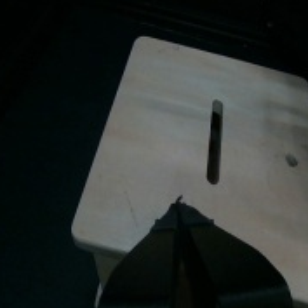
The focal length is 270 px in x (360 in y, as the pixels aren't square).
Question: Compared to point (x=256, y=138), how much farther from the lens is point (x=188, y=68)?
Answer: It's 0.028 m farther away.

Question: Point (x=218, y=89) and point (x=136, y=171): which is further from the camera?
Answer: Point (x=218, y=89) is the farther one.

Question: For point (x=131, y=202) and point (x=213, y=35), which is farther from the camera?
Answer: Point (x=213, y=35), it's more distant.

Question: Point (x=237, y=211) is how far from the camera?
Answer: Looks like 0.143 m.

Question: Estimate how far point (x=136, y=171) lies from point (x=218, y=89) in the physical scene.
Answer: About 0.078 m.

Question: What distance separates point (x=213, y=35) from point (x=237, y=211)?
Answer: The distance is about 0.445 m.

